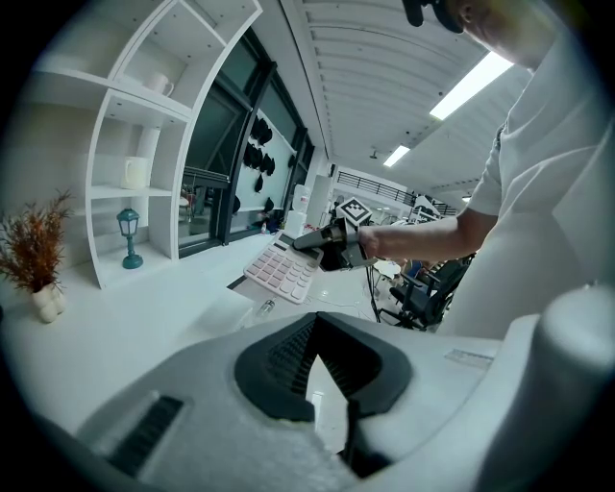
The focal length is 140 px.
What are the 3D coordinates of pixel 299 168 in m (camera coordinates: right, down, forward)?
(-0.249, -1.716, 3.047)

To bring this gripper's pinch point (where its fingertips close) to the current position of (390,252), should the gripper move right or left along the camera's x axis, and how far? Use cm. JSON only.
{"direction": "right", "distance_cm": 18.0}

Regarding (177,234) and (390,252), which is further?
(177,234)

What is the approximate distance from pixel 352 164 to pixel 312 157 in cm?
160.7

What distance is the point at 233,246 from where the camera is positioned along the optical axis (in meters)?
1.631

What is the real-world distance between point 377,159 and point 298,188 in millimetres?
2842

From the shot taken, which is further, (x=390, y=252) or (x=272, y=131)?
(x=272, y=131)

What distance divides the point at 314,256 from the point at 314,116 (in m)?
2.958

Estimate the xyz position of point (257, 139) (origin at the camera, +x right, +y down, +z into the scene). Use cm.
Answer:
(-66.5, -131.0, 152.1)

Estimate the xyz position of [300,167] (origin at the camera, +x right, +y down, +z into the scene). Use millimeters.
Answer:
(-231, -1765, 3089)

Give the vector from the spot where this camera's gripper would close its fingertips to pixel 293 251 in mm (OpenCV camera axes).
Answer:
(-45, -38, 211)

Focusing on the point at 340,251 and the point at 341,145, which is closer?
the point at 340,251

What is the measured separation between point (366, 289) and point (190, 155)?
2.784 m

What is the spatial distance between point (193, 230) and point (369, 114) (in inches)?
123.21

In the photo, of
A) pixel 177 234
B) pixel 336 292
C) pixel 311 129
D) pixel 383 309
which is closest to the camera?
pixel 177 234

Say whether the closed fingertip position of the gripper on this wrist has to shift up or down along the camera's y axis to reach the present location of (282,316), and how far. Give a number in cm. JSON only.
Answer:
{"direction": "down", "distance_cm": 65.1}

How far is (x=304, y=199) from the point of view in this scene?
2450mm

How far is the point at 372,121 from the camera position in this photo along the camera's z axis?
2.071 metres

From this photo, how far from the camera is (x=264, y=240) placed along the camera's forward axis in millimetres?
2188

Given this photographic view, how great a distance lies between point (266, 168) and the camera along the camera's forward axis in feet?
6.298

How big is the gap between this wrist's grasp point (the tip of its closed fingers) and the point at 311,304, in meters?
1.631

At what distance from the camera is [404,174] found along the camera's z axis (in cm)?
378.0

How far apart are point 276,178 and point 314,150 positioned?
76.05 inches

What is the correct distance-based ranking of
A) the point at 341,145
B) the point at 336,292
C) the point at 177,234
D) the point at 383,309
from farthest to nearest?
the point at 341,145
the point at 336,292
the point at 383,309
the point at 177,234

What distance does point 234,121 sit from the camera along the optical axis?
1132mm

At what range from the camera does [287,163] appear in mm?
2597

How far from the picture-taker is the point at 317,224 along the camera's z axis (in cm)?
386.1
